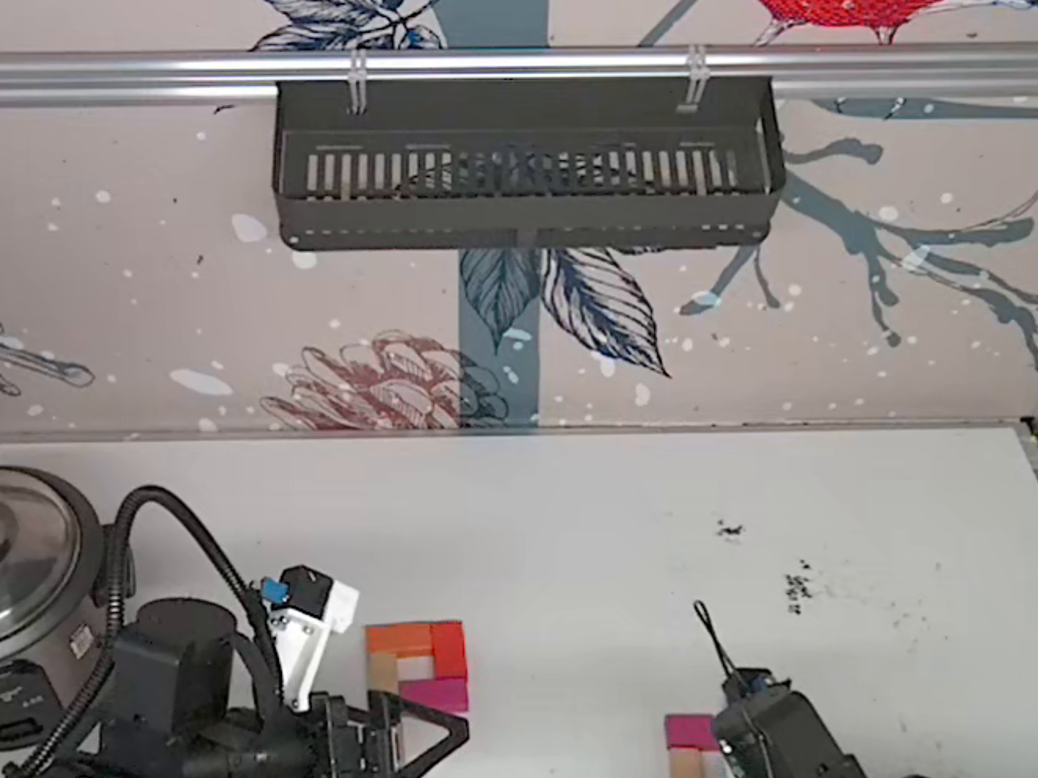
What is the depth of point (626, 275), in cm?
114.6
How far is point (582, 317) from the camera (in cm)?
118.3
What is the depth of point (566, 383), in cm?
123.2
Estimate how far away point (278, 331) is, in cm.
119.0
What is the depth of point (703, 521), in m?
1.161
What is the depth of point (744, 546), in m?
1.142
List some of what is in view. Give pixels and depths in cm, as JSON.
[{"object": "magenta block", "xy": [452, 697], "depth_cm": 101.5}, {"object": "orange block", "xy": [400, 640], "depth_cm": 105.8}]
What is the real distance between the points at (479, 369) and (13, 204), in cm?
48.8
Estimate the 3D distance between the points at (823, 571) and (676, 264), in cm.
33.7
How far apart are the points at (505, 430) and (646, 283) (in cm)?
23.3
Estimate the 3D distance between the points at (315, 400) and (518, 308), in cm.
25.0
